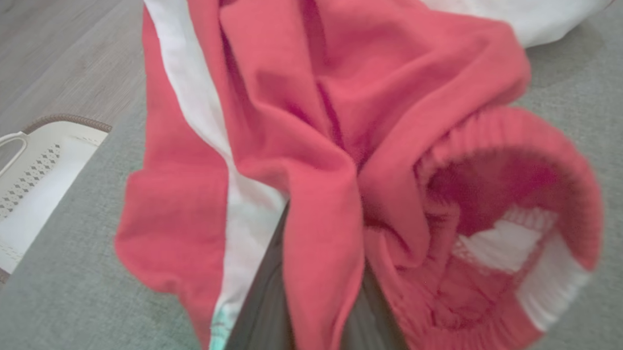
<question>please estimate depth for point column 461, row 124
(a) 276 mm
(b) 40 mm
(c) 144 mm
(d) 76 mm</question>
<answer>(d)</answer>
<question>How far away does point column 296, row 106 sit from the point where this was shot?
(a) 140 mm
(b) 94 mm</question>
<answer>(b)</answer>
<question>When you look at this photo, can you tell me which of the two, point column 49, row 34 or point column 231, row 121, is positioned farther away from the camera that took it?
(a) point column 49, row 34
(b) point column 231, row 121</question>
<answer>(a)</answer>
